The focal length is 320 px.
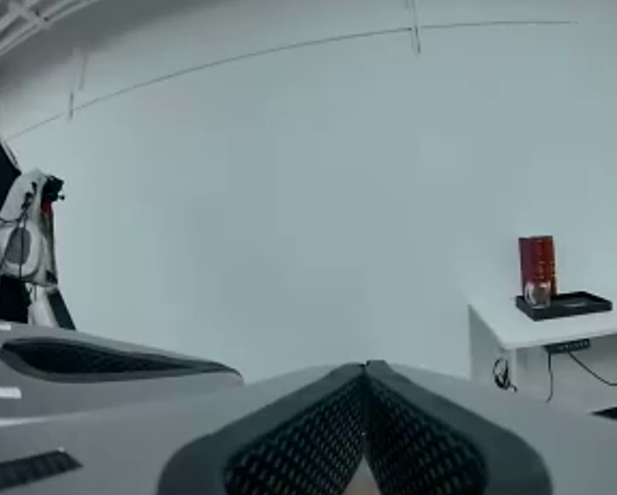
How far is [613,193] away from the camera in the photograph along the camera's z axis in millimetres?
1119

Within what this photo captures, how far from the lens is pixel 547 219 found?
123.8cm

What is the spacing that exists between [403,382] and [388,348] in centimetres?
150.8

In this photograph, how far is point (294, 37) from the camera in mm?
1568

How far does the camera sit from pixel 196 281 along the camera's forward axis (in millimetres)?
1798

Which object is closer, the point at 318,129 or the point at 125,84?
the point at 318,129

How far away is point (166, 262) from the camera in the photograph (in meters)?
1.858

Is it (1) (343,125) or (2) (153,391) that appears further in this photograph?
(1) (343,125)

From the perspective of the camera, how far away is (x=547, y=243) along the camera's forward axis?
110.1 cm

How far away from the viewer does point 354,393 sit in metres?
0.103

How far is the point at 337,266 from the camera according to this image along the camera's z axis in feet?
5.091

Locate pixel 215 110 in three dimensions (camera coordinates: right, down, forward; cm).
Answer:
(-54.5, -75.8, 172.5)

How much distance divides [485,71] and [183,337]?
216.1 centimetres

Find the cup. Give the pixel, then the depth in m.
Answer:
(536, 292), 0.975 m

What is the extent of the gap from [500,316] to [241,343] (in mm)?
1275

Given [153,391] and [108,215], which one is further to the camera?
[108,215]

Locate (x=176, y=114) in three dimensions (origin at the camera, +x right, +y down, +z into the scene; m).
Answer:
(-0.808, -0.769, 1.809)

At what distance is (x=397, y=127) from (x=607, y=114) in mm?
1093
